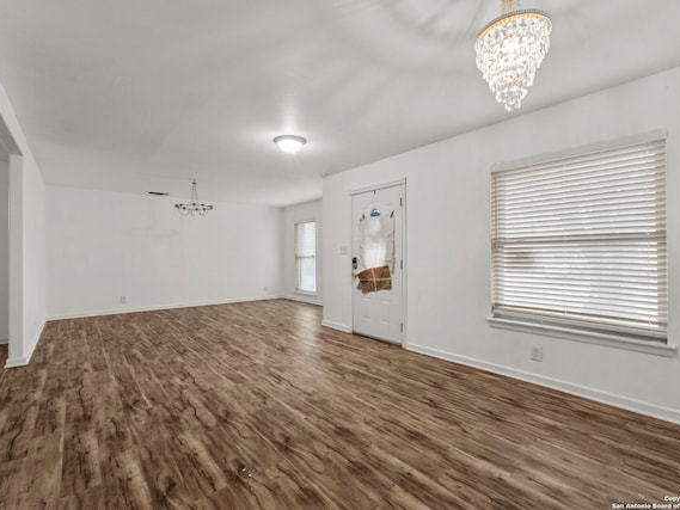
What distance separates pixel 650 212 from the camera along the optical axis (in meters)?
2.58

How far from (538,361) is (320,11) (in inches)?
129

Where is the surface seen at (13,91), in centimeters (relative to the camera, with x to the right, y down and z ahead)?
(-262, -131, 260)

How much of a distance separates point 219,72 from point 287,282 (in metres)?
7.09

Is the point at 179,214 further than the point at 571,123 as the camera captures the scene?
Yes

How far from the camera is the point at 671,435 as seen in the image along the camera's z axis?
2.28 metres

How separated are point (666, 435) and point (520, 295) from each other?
1.36 metres

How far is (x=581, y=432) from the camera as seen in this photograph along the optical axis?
2.31m

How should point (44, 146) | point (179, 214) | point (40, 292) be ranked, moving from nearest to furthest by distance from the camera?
point (44, 146), point (40, 292), point (179, 214)

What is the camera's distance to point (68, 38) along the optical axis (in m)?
2.00

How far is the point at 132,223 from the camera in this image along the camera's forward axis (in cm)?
696

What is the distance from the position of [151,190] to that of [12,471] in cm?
578

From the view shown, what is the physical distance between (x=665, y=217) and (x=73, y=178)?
25.3 ft

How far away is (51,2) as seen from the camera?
5.62 feet

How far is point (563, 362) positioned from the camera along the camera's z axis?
117 inches

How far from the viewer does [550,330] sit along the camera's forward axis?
9.95 feet

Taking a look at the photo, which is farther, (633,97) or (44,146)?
(44,146)

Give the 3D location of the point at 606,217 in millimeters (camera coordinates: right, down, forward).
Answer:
(2166, -301, 2763)

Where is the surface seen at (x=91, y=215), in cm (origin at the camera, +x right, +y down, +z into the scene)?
(-497, -79, 652)

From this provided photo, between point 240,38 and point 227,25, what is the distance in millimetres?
125

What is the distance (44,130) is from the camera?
11.3ft

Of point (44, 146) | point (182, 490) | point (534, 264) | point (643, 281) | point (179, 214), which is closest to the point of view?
point (182, 490)

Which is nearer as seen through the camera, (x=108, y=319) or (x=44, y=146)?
(x=44, y=146)
